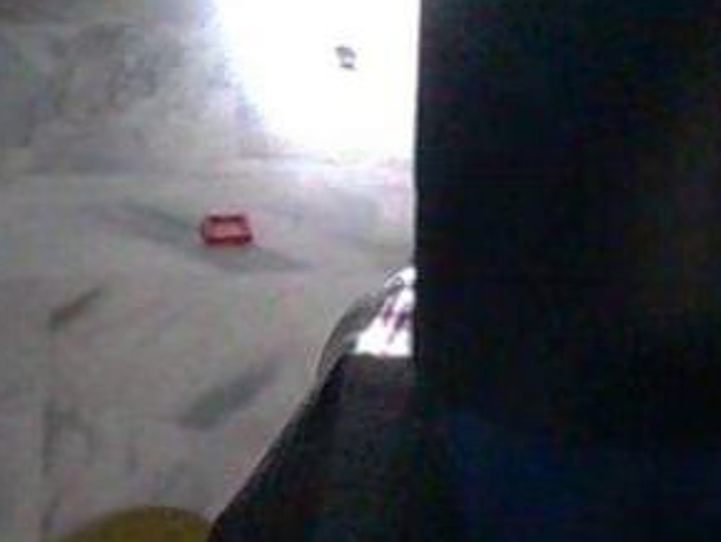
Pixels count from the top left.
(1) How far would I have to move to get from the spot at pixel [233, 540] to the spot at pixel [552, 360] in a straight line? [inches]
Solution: approximately 0.9 in
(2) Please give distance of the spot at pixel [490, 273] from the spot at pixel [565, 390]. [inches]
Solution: approximately 0.3 in
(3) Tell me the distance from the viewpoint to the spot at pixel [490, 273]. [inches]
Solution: approximately 2.4 in
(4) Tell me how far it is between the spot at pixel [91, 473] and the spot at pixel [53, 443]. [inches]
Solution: approximately 2.8 in
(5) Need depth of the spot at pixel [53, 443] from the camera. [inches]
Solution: approximately 46.9 in
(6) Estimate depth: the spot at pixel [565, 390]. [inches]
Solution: approximately 2.4 in
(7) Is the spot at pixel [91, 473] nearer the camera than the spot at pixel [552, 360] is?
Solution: no
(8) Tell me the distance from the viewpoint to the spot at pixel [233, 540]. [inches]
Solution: approximately 2.6 in
